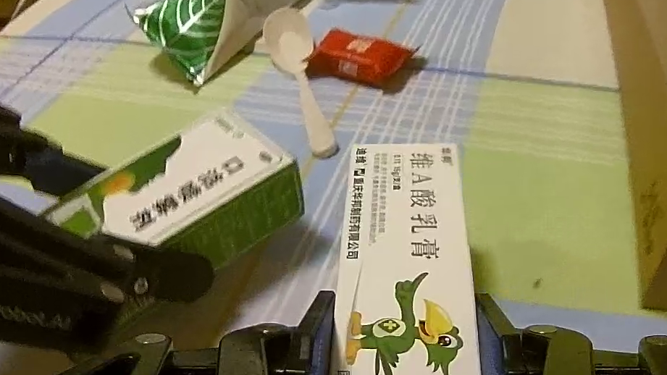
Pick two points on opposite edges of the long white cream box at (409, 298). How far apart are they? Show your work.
True size ≈ 3.4 cm
Edges: (336, 300), (474, 298)
Size in pixels = sqrt((474 - 336)^2 + (300 - 298)^2) = 138 px
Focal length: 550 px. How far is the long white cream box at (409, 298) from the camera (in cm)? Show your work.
Distance from the camera = focal length * true size / size in pixels = 550 * 3.4 / 138 = 13.6 cm
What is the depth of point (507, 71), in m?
0.341
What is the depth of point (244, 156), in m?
0.207
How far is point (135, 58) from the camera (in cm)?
37.4
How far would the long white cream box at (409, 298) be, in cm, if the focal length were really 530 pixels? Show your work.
Distance from the camera = focal length * true size / size in pixels = 530 * 3.4 / 138 = 13.1 cm
